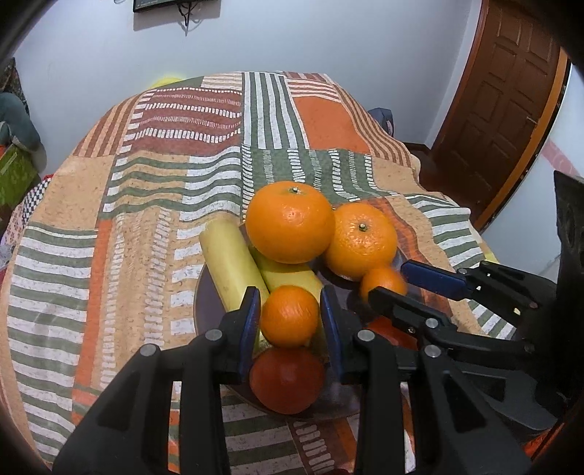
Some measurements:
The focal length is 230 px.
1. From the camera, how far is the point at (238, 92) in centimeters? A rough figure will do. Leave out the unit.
37
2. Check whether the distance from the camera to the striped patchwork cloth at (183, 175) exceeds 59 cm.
No.
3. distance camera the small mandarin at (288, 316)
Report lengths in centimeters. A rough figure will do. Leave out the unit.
12
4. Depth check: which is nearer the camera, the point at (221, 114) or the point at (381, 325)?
point at (381, 325)
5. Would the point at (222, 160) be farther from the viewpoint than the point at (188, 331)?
Yes.
